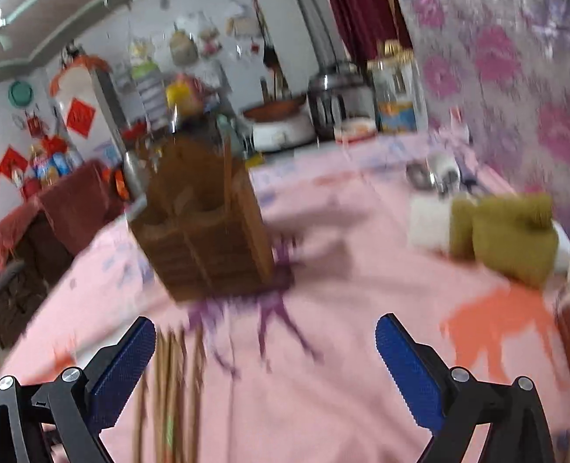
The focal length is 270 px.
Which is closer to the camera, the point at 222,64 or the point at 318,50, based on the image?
the point at 318,50

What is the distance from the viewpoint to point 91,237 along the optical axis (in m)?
1.631

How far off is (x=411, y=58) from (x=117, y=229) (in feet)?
3.073

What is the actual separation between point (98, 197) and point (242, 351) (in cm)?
212.6

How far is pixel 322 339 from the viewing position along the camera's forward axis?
0.235 metres

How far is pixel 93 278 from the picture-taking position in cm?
46.5

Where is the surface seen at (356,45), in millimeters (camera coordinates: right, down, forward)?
(289, -726, 842)

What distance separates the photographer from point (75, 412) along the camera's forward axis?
0.133 feet

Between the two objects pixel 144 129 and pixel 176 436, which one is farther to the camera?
pixel 144 129

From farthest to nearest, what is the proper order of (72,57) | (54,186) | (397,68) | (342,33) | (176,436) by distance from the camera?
(72,57) → (54,186) → (342,33) → (397,68) → (176,436)

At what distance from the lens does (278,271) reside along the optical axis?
34.0cm

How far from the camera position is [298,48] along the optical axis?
6.104 feet

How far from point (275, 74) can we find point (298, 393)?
2.411 meters

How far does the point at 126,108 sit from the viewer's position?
2146mm

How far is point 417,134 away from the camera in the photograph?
57.5cm

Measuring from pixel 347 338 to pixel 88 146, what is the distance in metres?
2.778

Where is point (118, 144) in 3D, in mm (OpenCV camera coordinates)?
(-1528, -831, 2055)

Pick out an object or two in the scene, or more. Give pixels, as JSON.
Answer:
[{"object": "olive-and-white plush toy", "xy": [502, 228]}]
